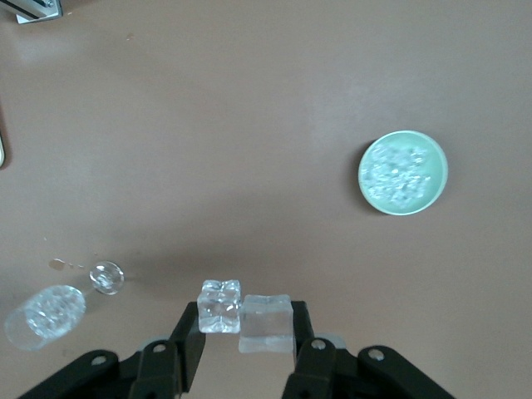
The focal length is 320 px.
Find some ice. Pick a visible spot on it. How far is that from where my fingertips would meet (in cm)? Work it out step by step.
Where the fingertips would meet: pixel (246, 317), depth ≈ 16.4 cm
Ice: pixel (219, 299), depth ≈ 14.9 cm
Ahead = object depth - fingertip depth = 14.9 - 16.4 = -1.5 cm
Right of the fingertips ≈ -1.2 cm
Down from the fingertips ≈ -1.4 cm
Distance = √(ahead² + right² + down²) = √((-1.5)² + (-1.2)² + (-1.4)²) = 2.4 cm
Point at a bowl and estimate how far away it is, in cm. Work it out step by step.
Position in the image: (403, 169)
Opposite edges: (358, 172), (447, 172)
Span in pixels = 447 - 358 = 89 px
Physical span ≈ 13.5 cm
Distance from the camera = focal length × physical span / span in pixels = 320 × 13.5 / 89 = 48.5 cm
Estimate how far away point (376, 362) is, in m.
0.102
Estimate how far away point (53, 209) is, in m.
0.632
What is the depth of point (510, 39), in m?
0.509
